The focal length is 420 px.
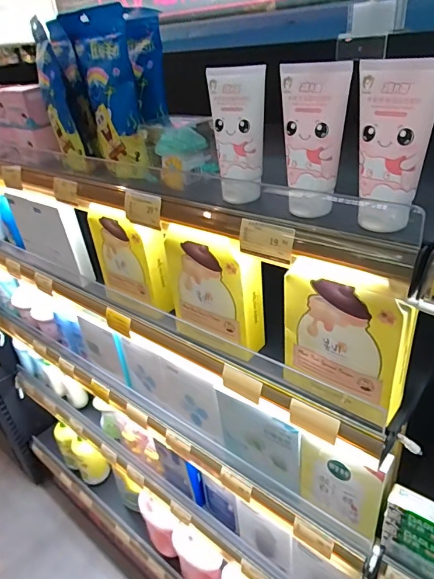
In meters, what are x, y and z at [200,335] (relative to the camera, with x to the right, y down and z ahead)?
(-0.025, 0.068, 0.634)

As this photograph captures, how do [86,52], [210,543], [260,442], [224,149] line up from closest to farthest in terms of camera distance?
[224,149] → [86,52] → [260,442] → [210,543]

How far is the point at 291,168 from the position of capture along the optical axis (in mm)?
408

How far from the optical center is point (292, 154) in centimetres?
40.4

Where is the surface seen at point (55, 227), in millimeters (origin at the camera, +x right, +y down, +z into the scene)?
(-309, -119, 810)

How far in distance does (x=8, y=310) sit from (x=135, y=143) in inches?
35.87

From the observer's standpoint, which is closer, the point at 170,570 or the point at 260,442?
the point at 260,442

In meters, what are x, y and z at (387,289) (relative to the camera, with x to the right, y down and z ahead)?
(0.157, 0.000, 0.391)

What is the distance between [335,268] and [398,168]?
0.371 ft

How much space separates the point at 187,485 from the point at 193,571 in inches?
13.36

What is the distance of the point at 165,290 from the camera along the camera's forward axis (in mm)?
683

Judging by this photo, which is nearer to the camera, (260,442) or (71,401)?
(260,442)

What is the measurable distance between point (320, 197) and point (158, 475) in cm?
89.1

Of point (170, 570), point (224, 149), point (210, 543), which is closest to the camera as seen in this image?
point (224, 149)

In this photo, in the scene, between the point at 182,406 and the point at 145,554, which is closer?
the point at 182,406

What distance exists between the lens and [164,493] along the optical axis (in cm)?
105.1

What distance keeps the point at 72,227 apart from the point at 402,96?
0.603 m

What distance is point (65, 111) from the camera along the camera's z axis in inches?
24.26

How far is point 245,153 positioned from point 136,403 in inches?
26.16

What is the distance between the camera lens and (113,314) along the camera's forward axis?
0.761 meters

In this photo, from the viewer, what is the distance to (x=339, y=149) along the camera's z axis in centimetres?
39.1

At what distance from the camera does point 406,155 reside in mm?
338

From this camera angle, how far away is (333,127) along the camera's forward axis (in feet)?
1.234
